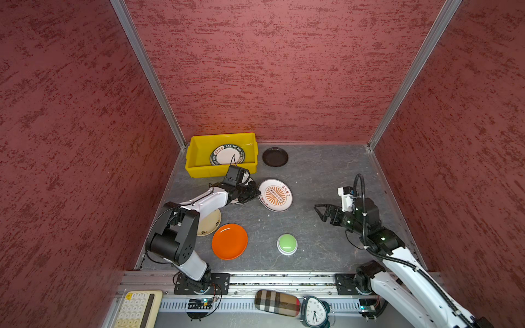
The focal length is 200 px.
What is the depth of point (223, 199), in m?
0.646
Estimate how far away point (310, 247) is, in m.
0.847
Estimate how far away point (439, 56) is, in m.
0.804
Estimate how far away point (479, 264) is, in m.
0.633
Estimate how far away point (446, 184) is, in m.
0.756
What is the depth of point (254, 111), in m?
1.096
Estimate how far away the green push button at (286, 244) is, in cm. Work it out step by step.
Opposite edges: (276, 244), (297, 244)
Physical size ≈ 9.1 cm
Apparent size = 297 − 276 = 21 px
Depth = focal length × physical size ÷ apparent size = 200 × 9.1 ÷ 21 = 86.7 cm
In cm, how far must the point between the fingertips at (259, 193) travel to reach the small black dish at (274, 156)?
31.0
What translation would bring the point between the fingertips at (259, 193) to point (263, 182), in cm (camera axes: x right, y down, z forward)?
1.7, -4.3, 3.9
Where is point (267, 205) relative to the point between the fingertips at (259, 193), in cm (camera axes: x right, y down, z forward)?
3.7, 5.2, -2.0
